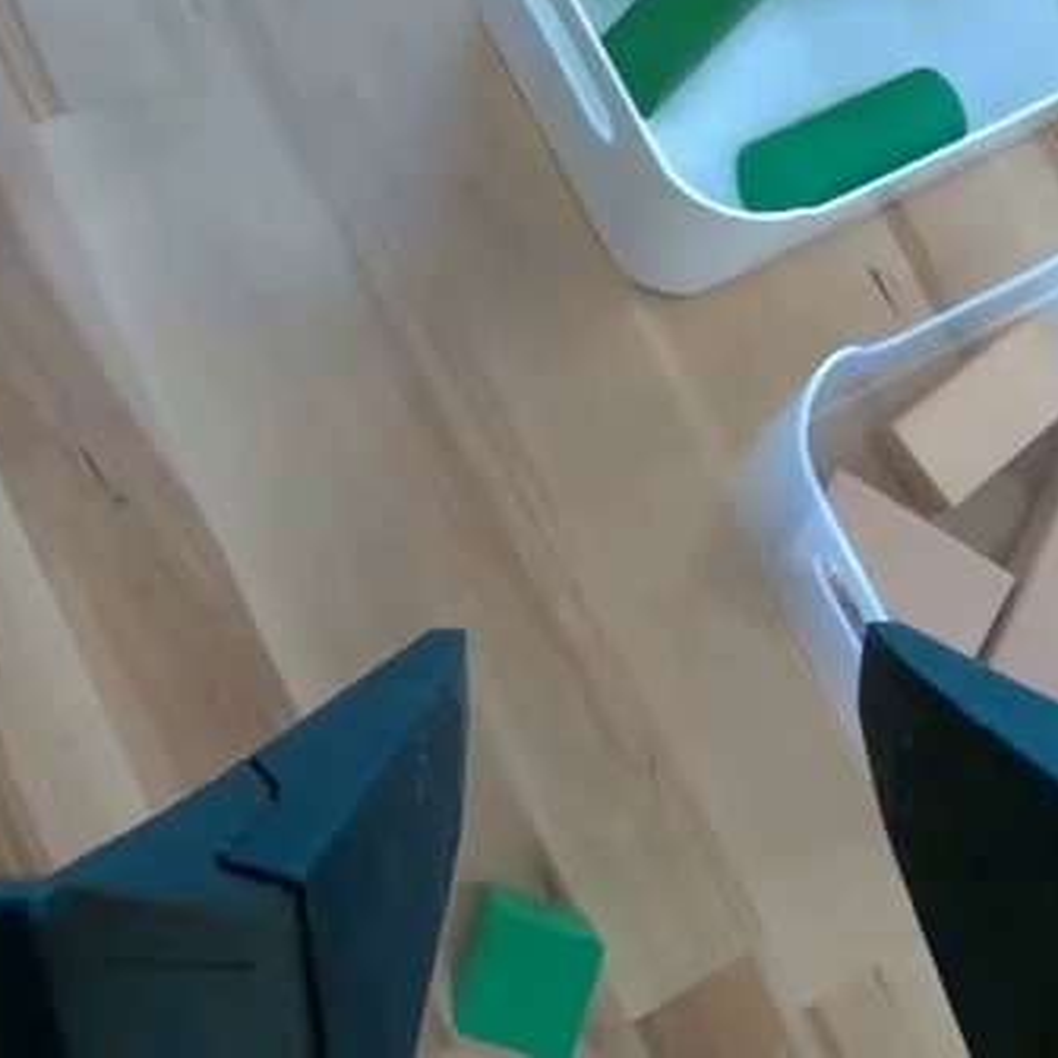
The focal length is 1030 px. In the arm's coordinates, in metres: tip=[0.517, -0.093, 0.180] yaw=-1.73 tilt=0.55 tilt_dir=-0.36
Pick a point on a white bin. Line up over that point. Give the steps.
White bin: pixel (1040, 4)
Spot straight below the gripper: (534, 669)
Offset right in the picture ≈ 0.166 m
Offset up in the picture ≈ 0.217 m
Picture right, in the arm's axes = (cos(yaw), sin(yaw)) = (cos(-1.73), sin(-1.73)) = (-0.159, -0.987)
Picture up, in the arm's axes = (-sin(yaw), cos(yaw)) = (0.987, -0.159)
Move = offset right × picture right + offset up × picture up = 0.166 × (-0.159, -0.987) + 0.217 × (0.987, -0.159) = (0.188, -0.198) m
New position = tip + move = (0.517, -0.093) + (0.188, -0.198) = (0.705, -0.291) m
Distance to move = √(0.188² + (-0.198)²) = 0.273 m
Already lined up (within 0.02 m)? 0.273 ≥ 0.02, so no
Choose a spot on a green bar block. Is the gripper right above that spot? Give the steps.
Green bar block: pixel (806, 162)
Spot straight below the gripper: (534, 669)
Offset right in the picture ≈ 0.074 m
Offset up in the picture ≈ 0.143 m
Picture right, in the arm's axes = (cos(yaw), sin(yaw)) = (cos(-1.73), sin(-1.73)) = (-0.159, -0.987)
Picture up, in the arm's axes = (-sin(yaw), cos(yaw)) = (0.987, -0.159)
Move = offset right × picture right + offset up × picture up = 0.074 × (-0.159, -0.987) + 0.143 × (0.987, -0.159) = (0.129, -0.096) m
New position = tip + move = (0.517, -0.093) + (0.129, -0.096) = (0.646, -0.189) m
Distance to move = √(0.129² + (-0.096)²) = 0.161 m
Lined up (within 0.02 m)? 0.161 ≥ 0.02, so no
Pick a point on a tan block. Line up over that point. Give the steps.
Tan block: pixel (942, 585)
Spot straight below the gripper: (534, 669)
Offset right in the picture ≈ 0.116 m
Offset up in the picture ≈ 0.024 m
Picture right, in the arm's axes = (cos(yaw), sin(yaw)) = (cos(-1.73), sin(-1.73)) = (-0.159, -0.987)
Picture up, in the arm's axes = (-sin(yaw), cos(yaw)) = (0.987, -0.159)
Move = offset right × picture right + offset up × picture up = 0.116 × (-0.159, -0.987) + 0.024 × (0.987, -0.159) = (0.005, -0.118) m
New position = tip + move = (0.517, -0.093) + (0.005, -0.118) = (0.522, -0.211) m
Distance to move = √(0.005² + (-0.118)²) = 0.118 m
Already lined up (within 0.02 m)? 0.118 ≥ 0.02, so no
